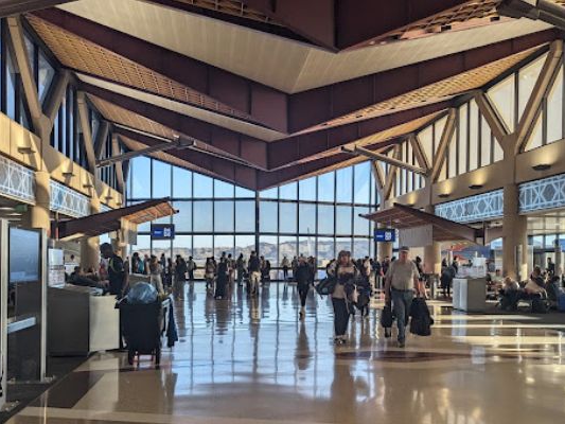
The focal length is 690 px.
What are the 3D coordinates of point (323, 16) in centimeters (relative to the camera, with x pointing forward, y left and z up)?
(1172, -70, 331)

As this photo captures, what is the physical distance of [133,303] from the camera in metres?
8.34

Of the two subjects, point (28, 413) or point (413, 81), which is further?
point (413, 81)

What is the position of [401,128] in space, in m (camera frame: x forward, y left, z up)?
(30.56, -5.25, 3.68)

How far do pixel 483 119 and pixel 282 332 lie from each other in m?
17.1

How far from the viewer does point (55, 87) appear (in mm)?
21799

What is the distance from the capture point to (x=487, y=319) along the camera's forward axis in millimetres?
15396

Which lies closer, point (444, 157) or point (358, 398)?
point (358, 398)

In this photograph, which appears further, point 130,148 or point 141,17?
point 130,148

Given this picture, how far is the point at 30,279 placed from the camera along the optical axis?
7007 millimetres

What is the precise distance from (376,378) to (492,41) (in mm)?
13552

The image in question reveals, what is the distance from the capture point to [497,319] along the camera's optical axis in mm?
15444

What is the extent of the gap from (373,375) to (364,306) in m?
5.64

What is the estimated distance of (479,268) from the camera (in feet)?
82.6

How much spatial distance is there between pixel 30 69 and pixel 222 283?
845 centimetres

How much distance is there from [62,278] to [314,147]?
636 inches

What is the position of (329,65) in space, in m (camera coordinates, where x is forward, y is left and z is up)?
(16.77, -1.13, 3.56)

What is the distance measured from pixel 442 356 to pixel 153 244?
32377mm

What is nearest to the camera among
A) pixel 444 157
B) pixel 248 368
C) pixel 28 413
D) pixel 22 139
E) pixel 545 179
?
pixel 28 413

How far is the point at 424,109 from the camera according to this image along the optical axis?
27280mm

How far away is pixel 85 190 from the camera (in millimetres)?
26907

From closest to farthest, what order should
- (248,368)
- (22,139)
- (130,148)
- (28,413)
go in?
(28,413), (248,368), (22,139), (130,148)

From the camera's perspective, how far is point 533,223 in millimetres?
27054
